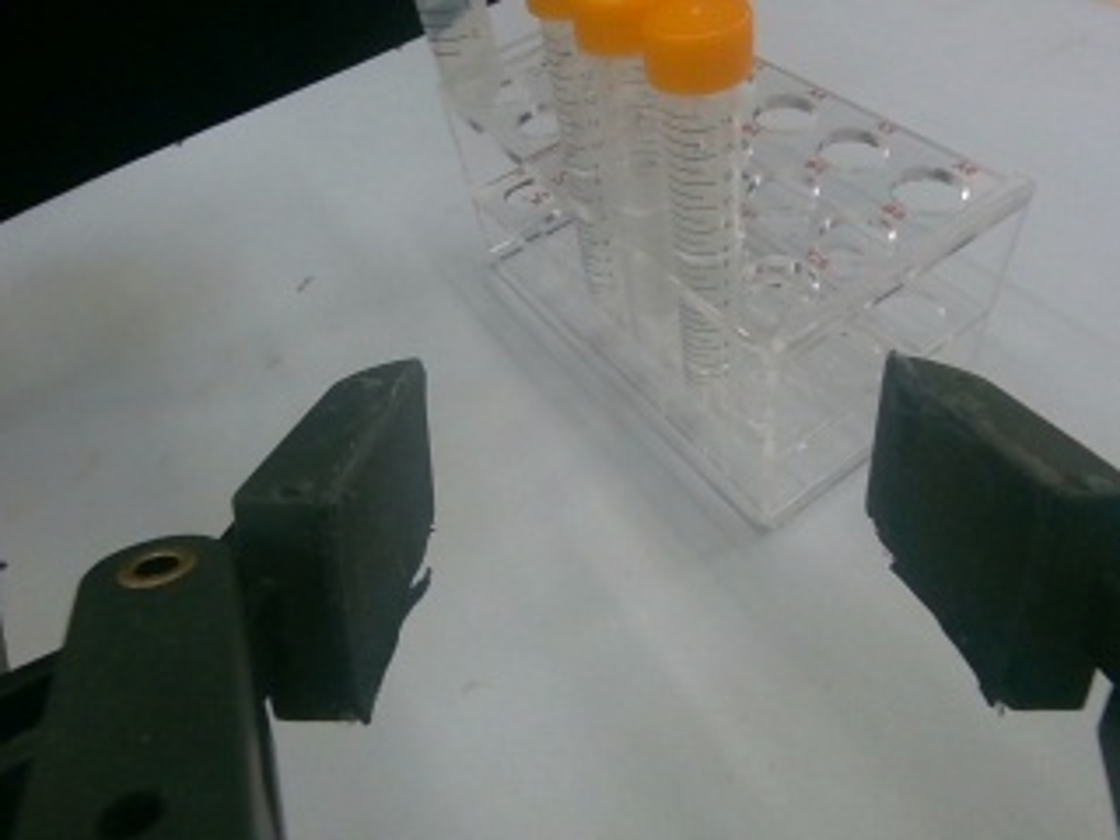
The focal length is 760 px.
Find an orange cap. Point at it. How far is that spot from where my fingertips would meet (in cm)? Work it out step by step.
Where the fingertips would meet: at (657, 464), depth ~ 11.2 cm
Orange cap: at (708, 61), depth ~ 13.6 cm
Forward = object depth - fingertip depth = 13.6 - 11.2 = 2.4 cm
Right of the fingertips ~ 1.1 cm
Down from the fingertips ~ -7.1 cm
Total distance = sqrt(forward**2 + right**2 + down**2) = sqrt(2.4**2 + 1.1**2 + (-7.1)**2) = 7.6 cm
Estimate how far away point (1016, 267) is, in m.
0.253
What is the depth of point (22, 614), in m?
0.222
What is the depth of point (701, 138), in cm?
15.0
